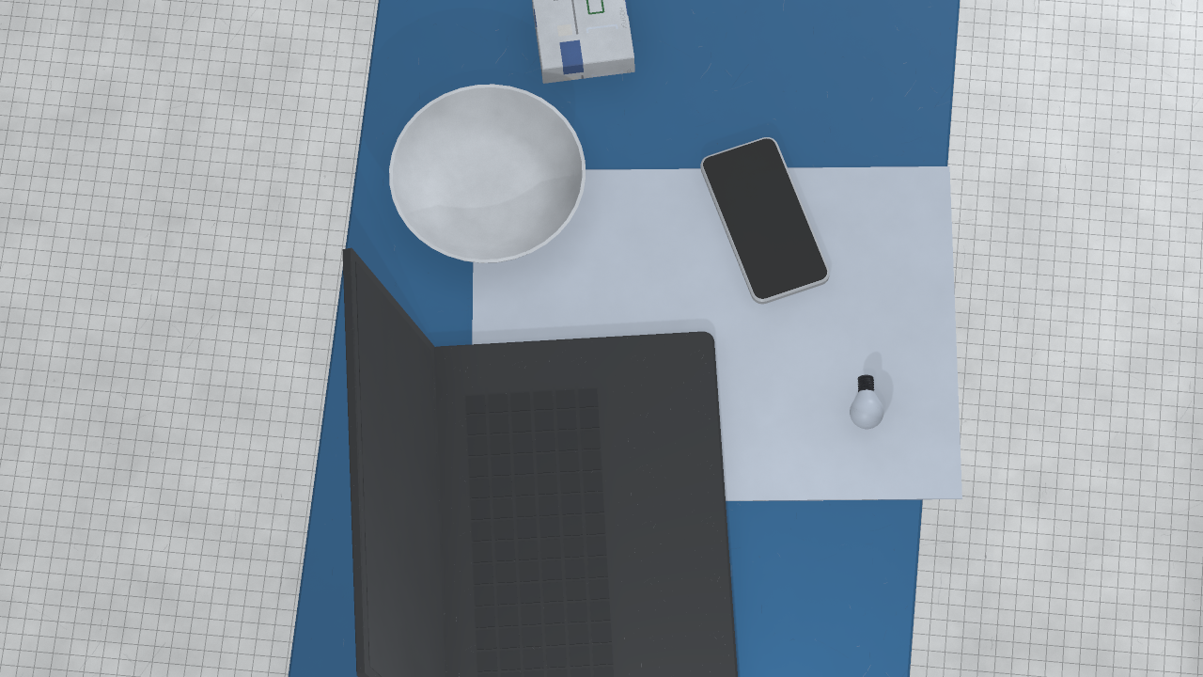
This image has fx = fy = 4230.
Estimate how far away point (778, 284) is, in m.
3.61
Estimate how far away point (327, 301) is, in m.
4.49
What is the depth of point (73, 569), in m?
4.38
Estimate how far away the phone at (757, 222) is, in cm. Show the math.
Physical size ≈ 7.0 cm
Opposite edges: (727, 235), (802, 205)
Size in the image = sqrt((802 - 727)^2 + (235 - 205)^2) = 81 px
Distance from the camera = focal length * physical size / size in the image = 4230 * 7.0 / 81 = 365.6 cm
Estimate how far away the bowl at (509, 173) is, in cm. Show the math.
Physical size ≈ 16.8 cm
Opposite edges: (389, 173), (585, 173)
Size in the image = 585 - 389 = 196 px
Distance from the camera = focal length * physical size / size in the image = 4230 * 16.8 / 196 = 362.6 cm
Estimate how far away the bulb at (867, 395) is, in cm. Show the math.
Physical size ≈ 4.7 cm
Opposite edges: (867, 375), (867, 428)
Size in the image = 428 - 375 = 53 px
Distance from the camera = focal length * physical size / size in the image = 4230 * 4.7 / 53 = 375.1 cm
